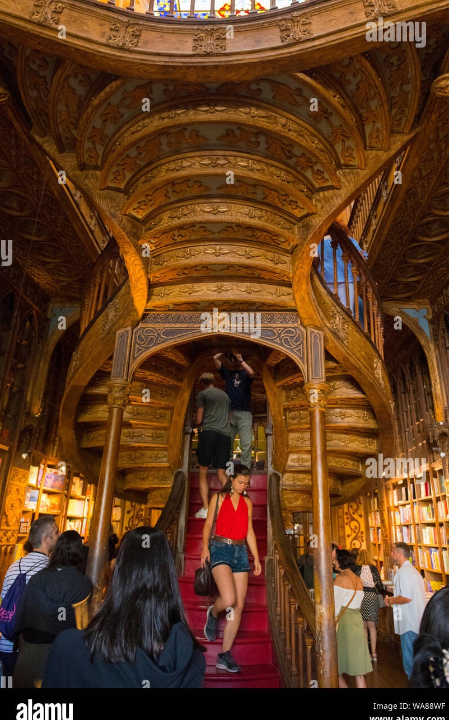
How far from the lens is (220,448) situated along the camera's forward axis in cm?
483

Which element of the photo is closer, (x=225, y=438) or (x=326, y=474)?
(x=326, y=474)

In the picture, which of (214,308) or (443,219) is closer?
(214,308)

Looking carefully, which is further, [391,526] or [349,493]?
[391,526]

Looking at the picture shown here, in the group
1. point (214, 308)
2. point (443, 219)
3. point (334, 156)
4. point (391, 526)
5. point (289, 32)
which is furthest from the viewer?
point (391, 526)

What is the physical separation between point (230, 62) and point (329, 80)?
27.9 inches

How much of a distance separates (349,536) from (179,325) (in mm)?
7695

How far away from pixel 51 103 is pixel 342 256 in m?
2.86

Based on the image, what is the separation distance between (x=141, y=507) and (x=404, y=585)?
8592 mm

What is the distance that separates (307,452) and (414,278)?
10.3 feet

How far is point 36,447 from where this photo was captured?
734 cm

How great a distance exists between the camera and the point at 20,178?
5.09 meters

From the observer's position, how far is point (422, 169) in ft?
15.5

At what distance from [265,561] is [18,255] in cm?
513

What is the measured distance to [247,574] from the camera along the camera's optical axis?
3.51m

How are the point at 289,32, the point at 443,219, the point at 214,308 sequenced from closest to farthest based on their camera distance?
the point at 289,32 < the point at 214,308 < the point at 443,219

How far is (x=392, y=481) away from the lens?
335 inches

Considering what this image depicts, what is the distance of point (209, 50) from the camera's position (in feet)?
10.00

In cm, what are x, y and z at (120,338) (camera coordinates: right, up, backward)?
(-99, 21, -455)

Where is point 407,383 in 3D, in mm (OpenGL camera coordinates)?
(3266, -416, -8477)

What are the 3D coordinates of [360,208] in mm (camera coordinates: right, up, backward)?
(2081, 2310, -7193)

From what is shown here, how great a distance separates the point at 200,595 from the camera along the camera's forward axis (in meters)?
3.93

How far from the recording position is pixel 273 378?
215 inches
